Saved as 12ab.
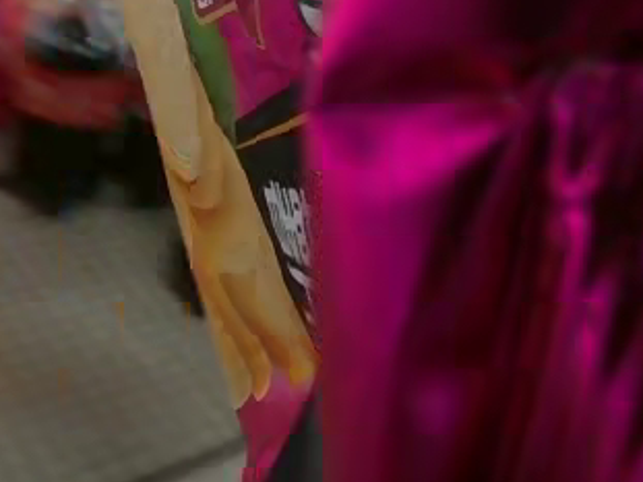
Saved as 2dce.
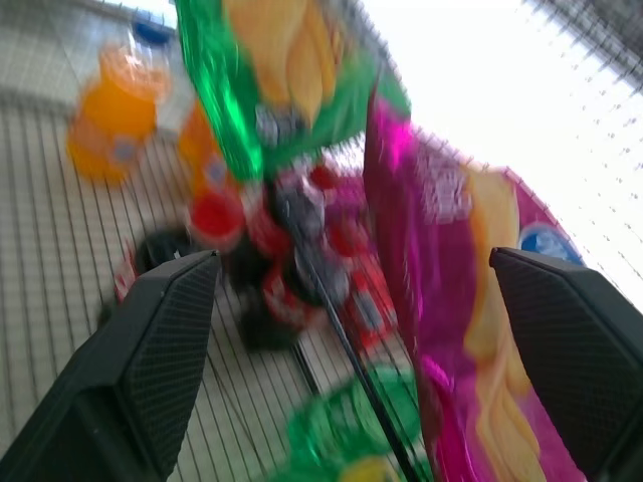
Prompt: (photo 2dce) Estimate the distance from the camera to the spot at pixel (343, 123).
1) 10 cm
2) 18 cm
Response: 2)

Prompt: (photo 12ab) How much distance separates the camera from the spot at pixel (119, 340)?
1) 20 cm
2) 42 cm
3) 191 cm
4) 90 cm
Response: 2)

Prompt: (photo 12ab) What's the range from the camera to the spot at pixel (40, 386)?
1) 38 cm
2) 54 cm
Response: 1)

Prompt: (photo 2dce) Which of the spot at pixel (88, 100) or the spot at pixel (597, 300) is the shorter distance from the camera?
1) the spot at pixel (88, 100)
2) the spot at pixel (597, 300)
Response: 2)

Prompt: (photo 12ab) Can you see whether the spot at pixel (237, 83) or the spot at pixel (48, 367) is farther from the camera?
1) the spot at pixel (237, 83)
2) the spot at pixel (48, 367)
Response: 2)

